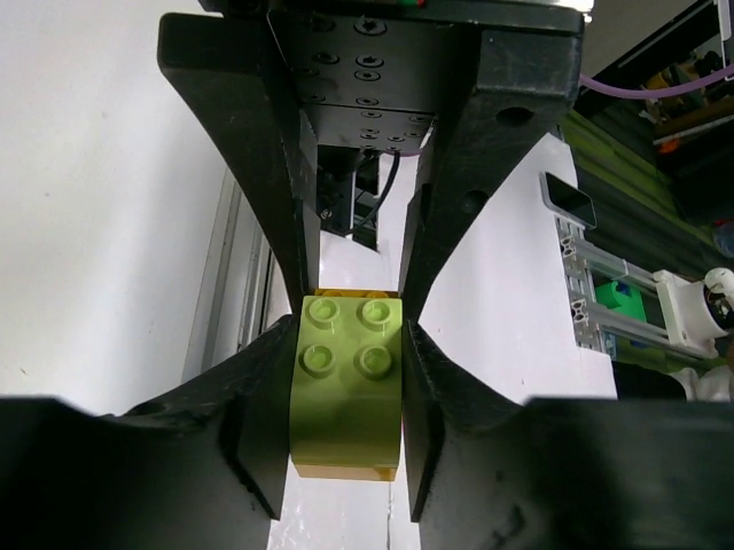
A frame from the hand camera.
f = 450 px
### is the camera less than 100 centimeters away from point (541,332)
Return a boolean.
True

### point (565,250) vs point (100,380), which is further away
Point (565,250) is further.

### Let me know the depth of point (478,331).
60.1 centimeters, roughly.

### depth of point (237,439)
The camera is 8.0 centimeters from point (237,439).

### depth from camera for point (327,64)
Estimated at 10.4 centimeters.

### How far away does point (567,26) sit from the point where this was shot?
8.3 centimeters.

